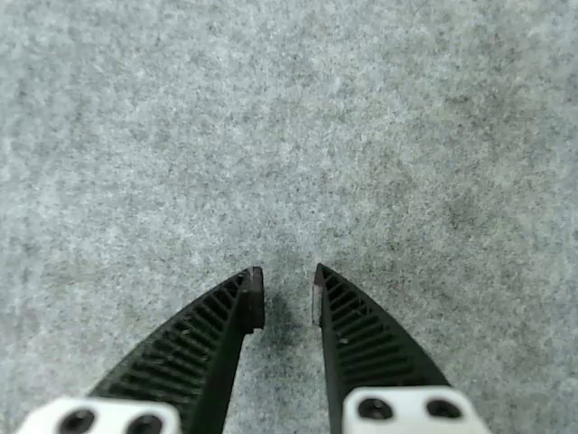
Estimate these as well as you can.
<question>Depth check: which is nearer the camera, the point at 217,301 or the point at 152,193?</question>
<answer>The point at 217,301</answer>
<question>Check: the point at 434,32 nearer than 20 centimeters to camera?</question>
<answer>Yep</answer>
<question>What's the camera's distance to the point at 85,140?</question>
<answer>14.4 centimeters</answer>
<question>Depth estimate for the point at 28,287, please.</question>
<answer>14.1 centimeters</answer>
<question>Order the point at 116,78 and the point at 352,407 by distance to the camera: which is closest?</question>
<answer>The point at 352,407</answer>
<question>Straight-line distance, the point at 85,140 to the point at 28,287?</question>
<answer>5.4 centimeters</answer>
